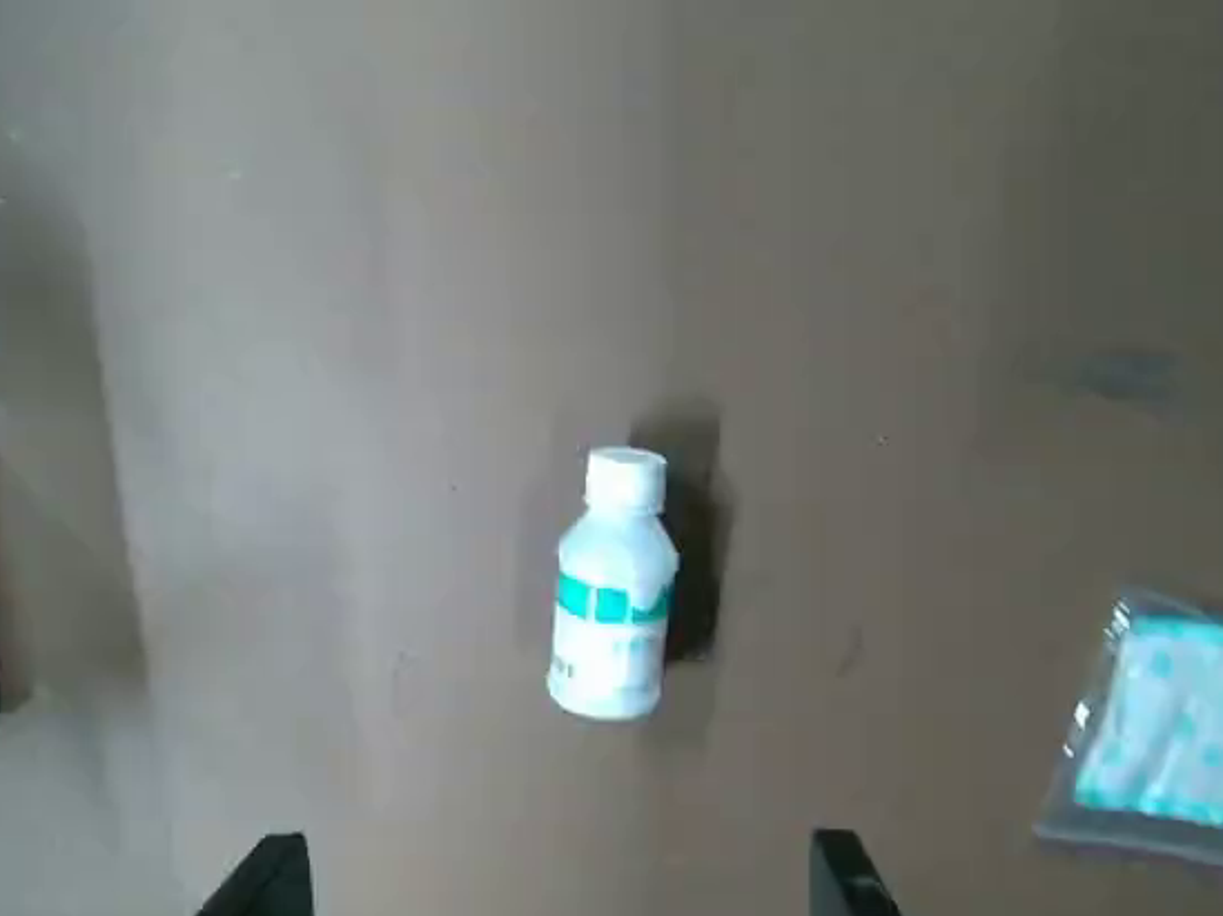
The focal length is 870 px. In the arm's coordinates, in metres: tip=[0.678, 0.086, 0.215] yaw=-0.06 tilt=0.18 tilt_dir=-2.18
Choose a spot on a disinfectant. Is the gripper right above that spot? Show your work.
Disinfectant: pixel (609, 614)
Where the gripper would land: (637, 564)
Error right in the picture ≈ -0.010 m
Error up in the picture ≈ -0.019 m
Picture right, in the arm's axes = (cos(yaw), sin(yaw)) = (cos(-0.06), sin(-0.06)) = (0.998, -0.060)
Picture up, in the arm's axes = (-sin(yaw), cos(yaw)) = (0.060, 0.998)
Move = error right × picture right + error up × picture up = -0.010 × (0.998, -0.060) + (-0.019) × (0.060, 0.998) = (-0.011, -0.018) m
Target = tip + move = (0.678, 0.086) + (-0.011, -0.018) = (0.667, 0.068) m
Distance to move = √((-0.011)² + (-0.018)²) = 0.021 m
Lined up (within 0.02 m)? 0.021 ≥ 0.02, so no
